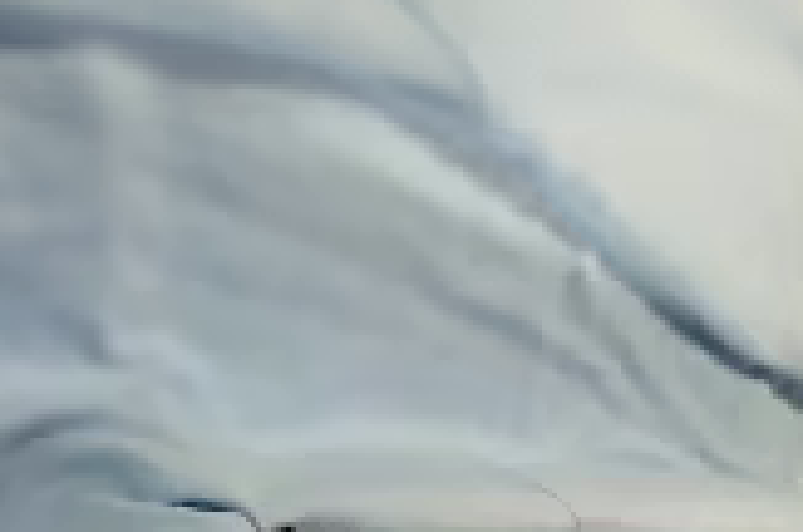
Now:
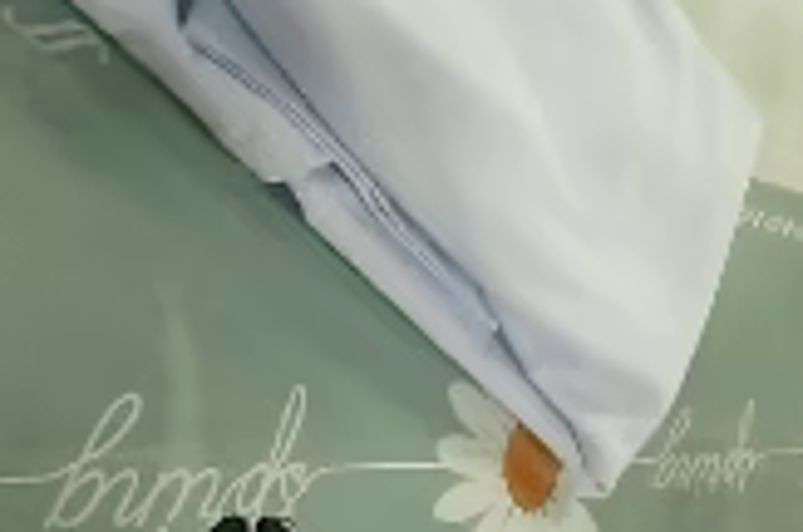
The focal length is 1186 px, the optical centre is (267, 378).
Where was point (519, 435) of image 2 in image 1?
out of view
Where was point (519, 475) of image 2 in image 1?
out of view
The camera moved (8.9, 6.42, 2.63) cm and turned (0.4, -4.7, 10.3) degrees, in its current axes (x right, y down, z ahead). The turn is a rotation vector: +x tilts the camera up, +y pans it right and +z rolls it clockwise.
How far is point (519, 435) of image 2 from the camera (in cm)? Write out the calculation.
Match in image 1: out of view, so can't triangulate
Depth by eye ≈ 45.4 cm
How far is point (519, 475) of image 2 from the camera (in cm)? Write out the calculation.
Match in image 1: out of view, so can't triangulate
Depth by eye ≈ 45.5 cm
